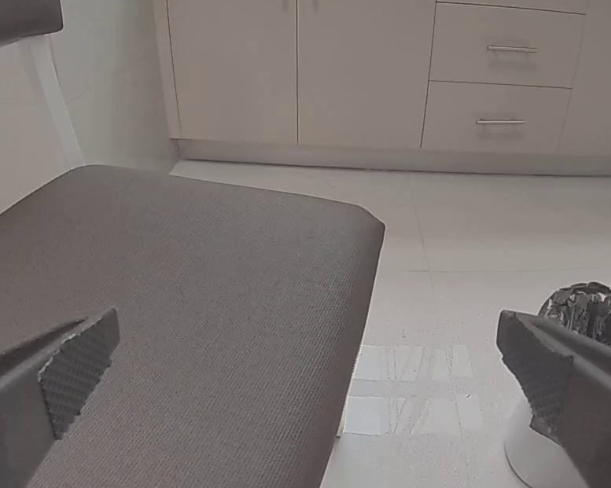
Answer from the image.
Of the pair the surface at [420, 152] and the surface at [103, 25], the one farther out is the surface at [420, 152].
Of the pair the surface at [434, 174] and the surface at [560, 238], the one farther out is the surface at [434, 174].
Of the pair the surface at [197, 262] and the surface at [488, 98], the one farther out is the surface at [488, 98].
